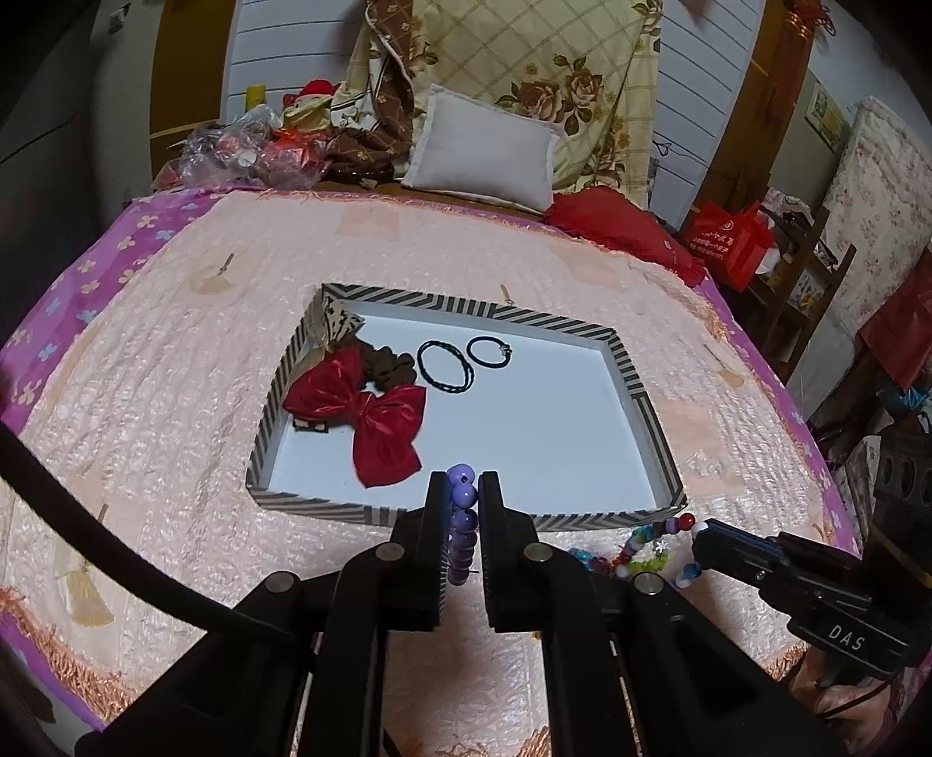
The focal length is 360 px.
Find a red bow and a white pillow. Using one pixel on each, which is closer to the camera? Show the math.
Red bow: pixel (386, 421), depth ≈ 26.0 cm
White pillow: pixel (477, 151), depth ≈ 80.1 cm
Compare the depths: 26.0 < 80.1
Closer to the camera: red bow
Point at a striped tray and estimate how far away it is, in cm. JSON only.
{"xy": [373, 303], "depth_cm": 35.2}
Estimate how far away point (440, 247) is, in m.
0.51
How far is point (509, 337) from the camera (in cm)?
38.7
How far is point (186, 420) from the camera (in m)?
0.23
